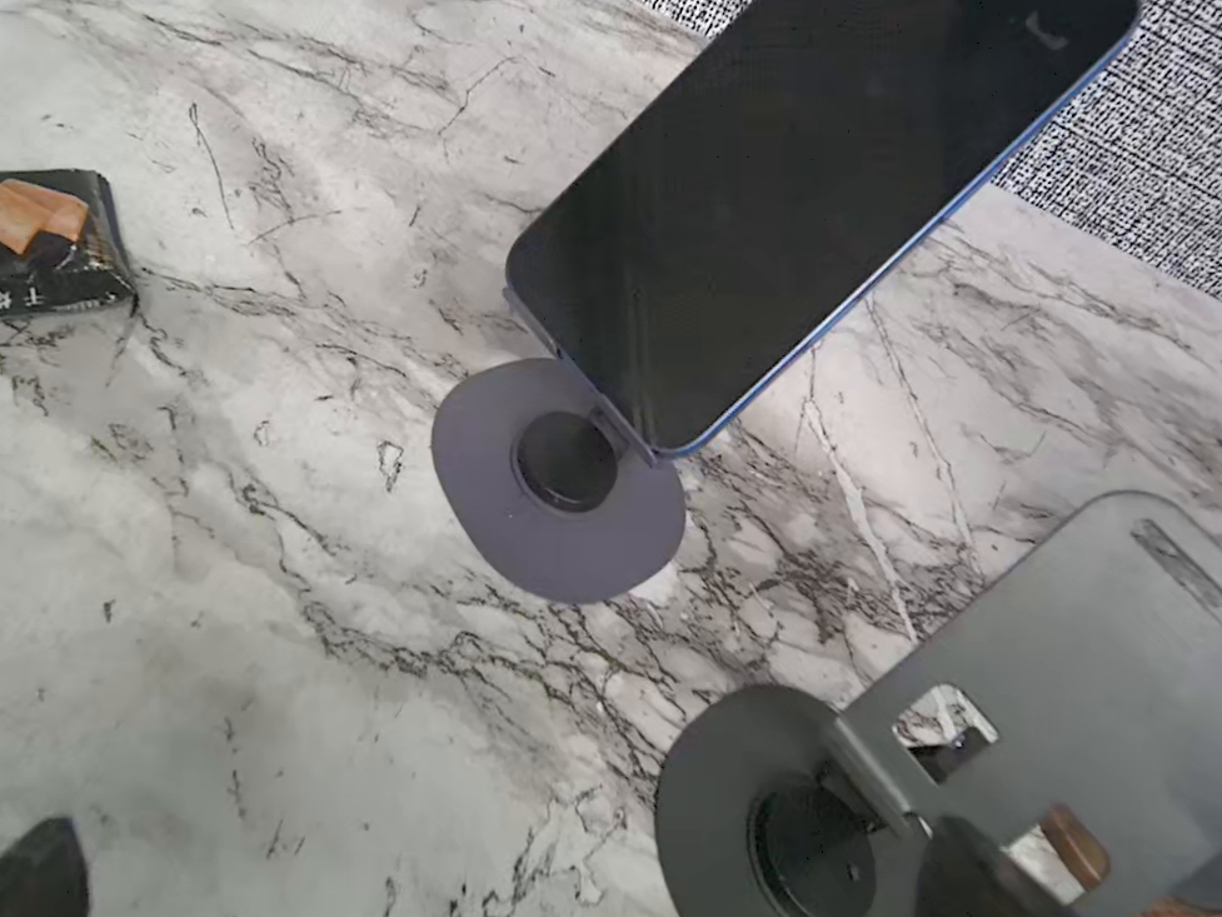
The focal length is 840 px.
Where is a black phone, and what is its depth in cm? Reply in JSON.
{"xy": [932, 30], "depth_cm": 19.5}
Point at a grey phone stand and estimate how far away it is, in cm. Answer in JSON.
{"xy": [1166, 702], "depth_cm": 15.7}
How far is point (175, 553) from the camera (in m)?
0.212
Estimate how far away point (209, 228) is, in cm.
27.6
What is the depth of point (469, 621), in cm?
22.7
